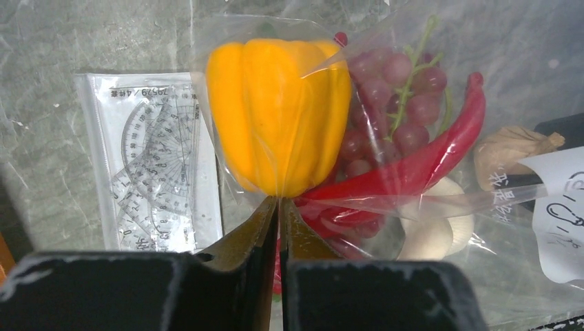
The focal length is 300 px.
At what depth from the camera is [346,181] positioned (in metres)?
0.166

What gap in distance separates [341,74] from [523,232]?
0.718 feet

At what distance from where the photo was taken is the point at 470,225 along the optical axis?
227 millimetres

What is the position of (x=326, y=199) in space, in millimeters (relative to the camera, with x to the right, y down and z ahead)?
(19, 17, 159)

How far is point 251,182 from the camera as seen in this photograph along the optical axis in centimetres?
14.3

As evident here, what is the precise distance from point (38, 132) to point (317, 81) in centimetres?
19.0

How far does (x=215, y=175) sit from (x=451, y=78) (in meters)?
0.182

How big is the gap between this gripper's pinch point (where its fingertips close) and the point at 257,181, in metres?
0.017

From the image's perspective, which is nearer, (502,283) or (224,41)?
(224,41)

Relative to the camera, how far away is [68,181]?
202 millimetres

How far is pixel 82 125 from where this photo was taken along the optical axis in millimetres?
196

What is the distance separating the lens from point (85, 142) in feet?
0.651

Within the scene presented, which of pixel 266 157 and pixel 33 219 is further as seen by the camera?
pixel 33 219

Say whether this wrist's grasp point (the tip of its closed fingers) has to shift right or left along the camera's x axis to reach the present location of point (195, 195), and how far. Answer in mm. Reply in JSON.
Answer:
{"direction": "left", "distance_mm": 62}

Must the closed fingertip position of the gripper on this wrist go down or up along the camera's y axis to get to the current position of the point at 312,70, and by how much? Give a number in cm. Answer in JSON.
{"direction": "up", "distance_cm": 5.9}

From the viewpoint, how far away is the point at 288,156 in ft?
0.437

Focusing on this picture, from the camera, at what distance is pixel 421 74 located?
18.4cm

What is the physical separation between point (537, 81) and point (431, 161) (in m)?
0.132

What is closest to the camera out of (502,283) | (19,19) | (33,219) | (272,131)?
(272,131)

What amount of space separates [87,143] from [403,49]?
0.732 feet

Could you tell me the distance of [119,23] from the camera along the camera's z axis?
186mm

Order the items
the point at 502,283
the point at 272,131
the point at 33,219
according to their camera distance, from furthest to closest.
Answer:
the point at 502,283 > the point at 33,219 > the point at 272,131

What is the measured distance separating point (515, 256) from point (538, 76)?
145mm

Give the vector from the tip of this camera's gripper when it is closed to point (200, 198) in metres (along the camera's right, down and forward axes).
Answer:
(-0.058, 0.004, 0.062)

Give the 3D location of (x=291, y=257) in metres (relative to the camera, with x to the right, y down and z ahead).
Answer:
(0.000, 0.023, 0.075)

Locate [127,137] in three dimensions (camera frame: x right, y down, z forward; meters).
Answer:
(-0.110, -0.020, 0.198)
